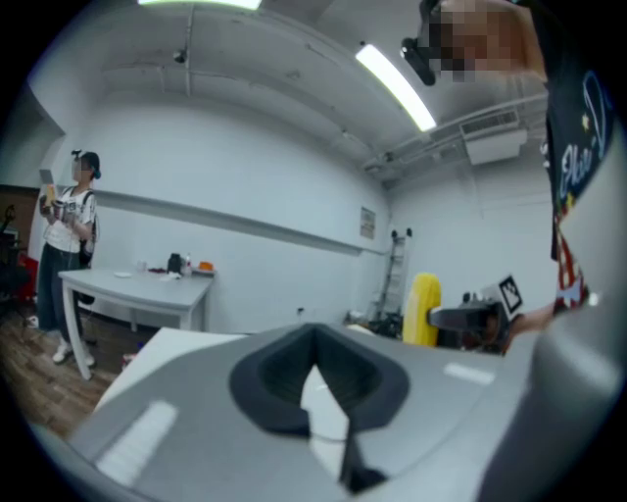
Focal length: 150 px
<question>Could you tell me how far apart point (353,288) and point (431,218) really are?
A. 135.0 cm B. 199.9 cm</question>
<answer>B</answer>
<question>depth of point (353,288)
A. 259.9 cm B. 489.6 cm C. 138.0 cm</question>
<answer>A</answer>
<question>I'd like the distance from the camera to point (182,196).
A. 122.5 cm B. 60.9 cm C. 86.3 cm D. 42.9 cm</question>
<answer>A</answer>
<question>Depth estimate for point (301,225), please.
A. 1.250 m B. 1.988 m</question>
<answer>B</answer>
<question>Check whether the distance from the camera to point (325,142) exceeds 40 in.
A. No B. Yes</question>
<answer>B</answer>
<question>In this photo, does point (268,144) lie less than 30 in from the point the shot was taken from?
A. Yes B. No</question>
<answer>B</answer>
